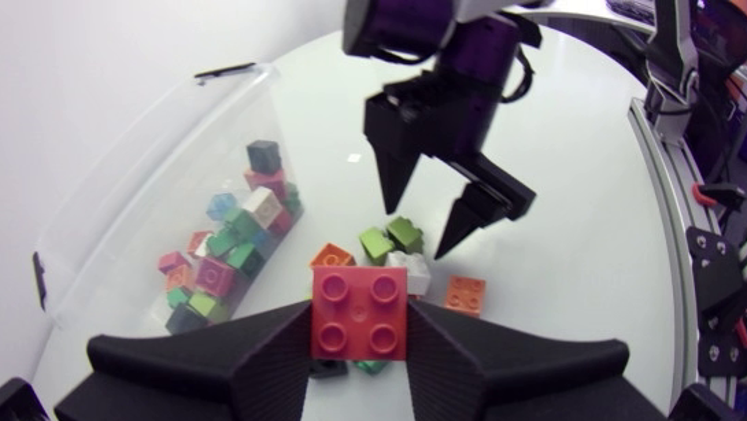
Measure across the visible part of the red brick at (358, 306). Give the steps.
Actual span ≈ 3.3 cm
Endpoints: (356, 361), (361, 266)
Apparent span = √((361 - 356)² + (361 - 266)²) = 95 px
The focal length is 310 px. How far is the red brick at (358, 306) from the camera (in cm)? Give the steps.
Distance = focal length × actual span / apparent span = 310 × 3.3 / 95 = 10.8 cm
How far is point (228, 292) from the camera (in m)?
0.289
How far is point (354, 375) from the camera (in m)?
0.242
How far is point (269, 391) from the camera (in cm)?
5.8
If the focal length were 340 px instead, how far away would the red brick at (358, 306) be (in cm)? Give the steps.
Distance = focal length × actual span / apparent span = 340 × 3.3 / 95 = 11.8 cm
